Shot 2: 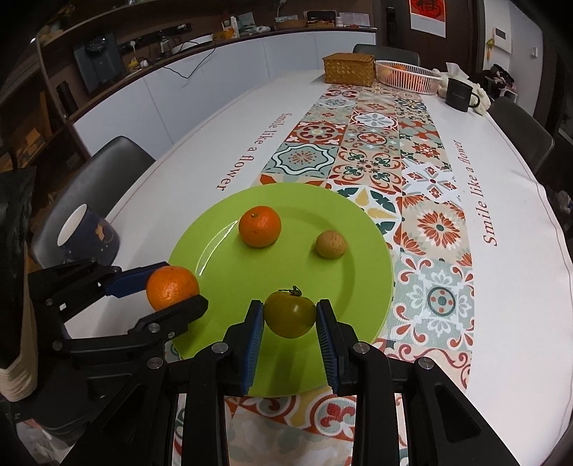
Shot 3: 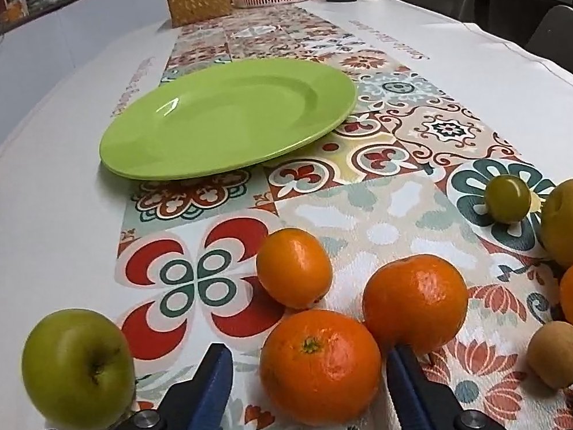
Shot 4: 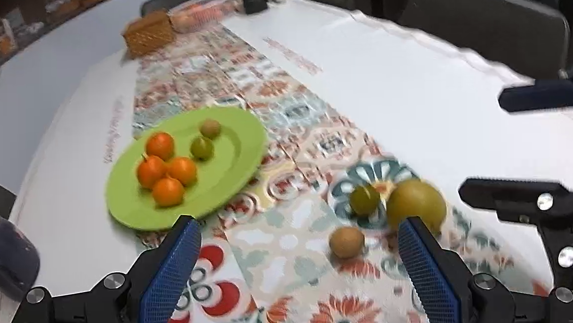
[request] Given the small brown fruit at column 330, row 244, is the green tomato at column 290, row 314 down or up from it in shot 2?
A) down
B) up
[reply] A
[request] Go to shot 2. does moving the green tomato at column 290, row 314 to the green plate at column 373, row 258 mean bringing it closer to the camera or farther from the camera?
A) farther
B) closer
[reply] A
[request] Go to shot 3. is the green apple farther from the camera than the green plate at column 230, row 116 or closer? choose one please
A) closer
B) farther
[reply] A
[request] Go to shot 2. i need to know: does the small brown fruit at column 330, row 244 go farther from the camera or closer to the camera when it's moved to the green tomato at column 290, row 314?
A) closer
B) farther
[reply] A
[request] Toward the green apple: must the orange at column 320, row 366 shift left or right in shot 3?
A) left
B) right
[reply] A
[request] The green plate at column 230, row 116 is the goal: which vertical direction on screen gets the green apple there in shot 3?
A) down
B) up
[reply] B
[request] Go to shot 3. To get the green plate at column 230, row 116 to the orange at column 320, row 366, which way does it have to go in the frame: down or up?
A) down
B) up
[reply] A
